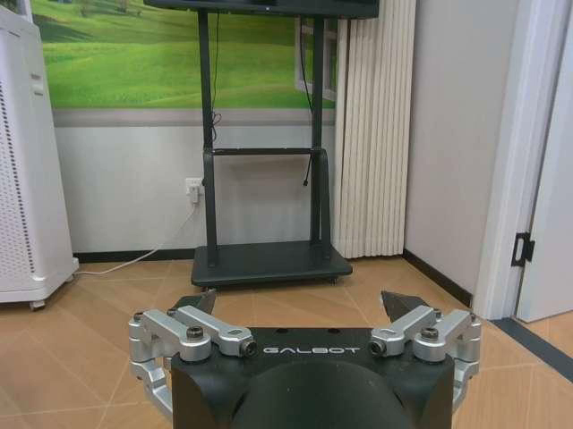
Q1. What's the z-distance of the spot at pixel (x=283, y=29) from the camera? Round it. Write numbers in words.
A1. one hundred sixty-six centimetres

Q2. What's the z-distance of the spot at pixel (x=72, y=133) from the camera? Round it. Write numbers in words.
A2. one hundred sixty-five centimetres

Q3. What's the z-distance of the spot at pixel (x=235, y=156) from the camera? Round it. Write numbers in words.
A3. one hundred seventy-eight centimetres

Q4. What's the z-distance of the spot at pixel (x=122, y=124) from the camera? Round it. Write numbers in words.
A4. one hundred sixty-seven centimetres

Q5. What's the z-distance of the spot at pixel (x=546, y=119) from the camera? Round it. Write numbers in words.
A5. one hundred thirteen centimetres

